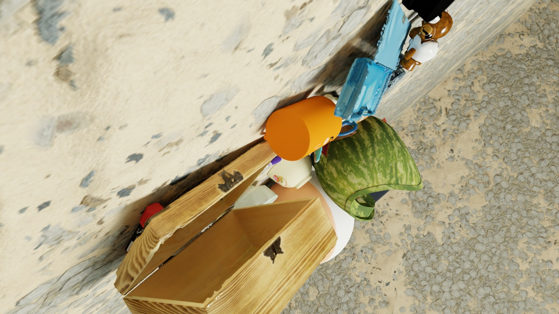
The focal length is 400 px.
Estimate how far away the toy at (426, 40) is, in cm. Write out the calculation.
Edges: (444, 10), (410, 70)
Real size ≈ 11.8 cm
Size in pixels = √((444 − 410)² + (70 − 10)²) = 69 px
Distance = focal length × real size / size in pixels = 400 × 11.8 / 69 = 68.4 cm
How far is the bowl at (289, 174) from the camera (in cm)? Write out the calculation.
Edges: (266, 174), (311, 175)
Real size ≈ 11.0 cm
Size in pixels = √((311 − 266)² + (175 − 174)²) = 45 px
Distance = focal length × real size / size in pixels = 400 × 11.0 / 45 = 97.8 cm
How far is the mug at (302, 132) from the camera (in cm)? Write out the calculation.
Edges: (263, 137), (335, 105)
Real size ≈ 12.1 cm
Size in pixels = √((335 − 263)² + (137 − 105)²) = 79 px
Distance = focal length × real size / size in pixels = 400 × 12.1 / 79 = 61.3 cm
